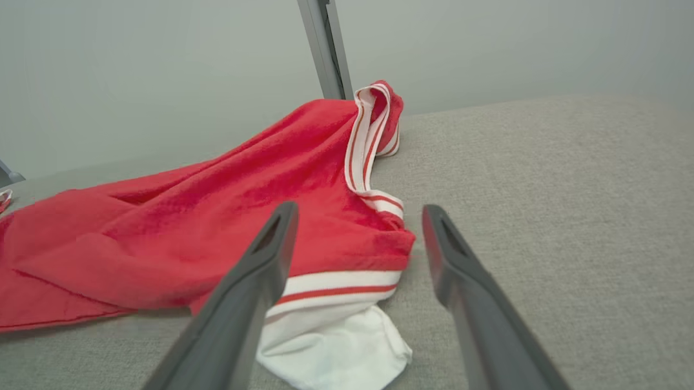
> Give the depth of point <476, 330> relative to the camera. Answer in m. Reply in plain English.
Point <476, 330> appears at a camera distance of 0.07 m.
> Is the garment at <211, 225> at a shallower depth than point <372, 239>?
no
> Point <218, 190> — depth? Answer in m. Reply in plain English.
From the viewpoint of this photo, point <218, 190> is 0.28 m away.
> Which one is more distant from the lens: point <70, 352> or point <602, 24>? Reply in plain English.
Out of point <70, 352> and point <602, 24>, the one further from the camera is point <602, 24>.
> Depth estimate for point <282, 341>, please. Answer in m. Reply in plain English.
The estimated depth of point <282, 341> from the camera is 0.17 m.
> Tell me how far it is between the garment at <211, 225> and point <602, 24>. Answer in m. Reply in plain English.
Measured point to point, the garment at <211, 225> and point <602, 24> are 0.70 m apart.
> depth of point <497, 370>
Answer in m. Reply in plain English.
From where the picture was taken, point <497, 370> is about 0.06 m away.
